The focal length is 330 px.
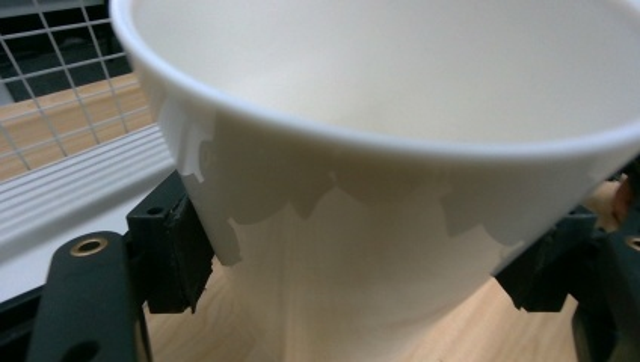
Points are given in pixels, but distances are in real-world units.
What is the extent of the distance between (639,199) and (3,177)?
19.77 inches

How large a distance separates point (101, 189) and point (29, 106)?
0.18 meters

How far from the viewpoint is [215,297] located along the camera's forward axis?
21.5cm

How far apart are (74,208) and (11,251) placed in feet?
0.13

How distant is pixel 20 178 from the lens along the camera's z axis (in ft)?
0.81

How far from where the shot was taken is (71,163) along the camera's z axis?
263 millimetres

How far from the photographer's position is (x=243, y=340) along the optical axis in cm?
19.9

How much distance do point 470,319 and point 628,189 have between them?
6.73 inches

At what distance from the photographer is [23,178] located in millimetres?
248

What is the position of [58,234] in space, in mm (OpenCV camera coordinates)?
(-176, 36, 218)

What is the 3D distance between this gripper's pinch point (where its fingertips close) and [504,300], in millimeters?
201

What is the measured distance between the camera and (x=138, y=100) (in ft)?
1.19

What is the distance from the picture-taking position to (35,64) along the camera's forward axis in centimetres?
151.9

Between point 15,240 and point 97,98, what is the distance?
199 millimetres

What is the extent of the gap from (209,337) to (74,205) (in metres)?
0.14

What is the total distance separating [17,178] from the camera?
9.72 inches

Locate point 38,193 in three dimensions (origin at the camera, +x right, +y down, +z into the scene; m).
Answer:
(-0.207, 0.009, 0.238)

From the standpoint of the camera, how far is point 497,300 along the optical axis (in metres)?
0.24

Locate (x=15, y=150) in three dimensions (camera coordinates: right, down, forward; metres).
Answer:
(-0.226, -0.023, 0.241)
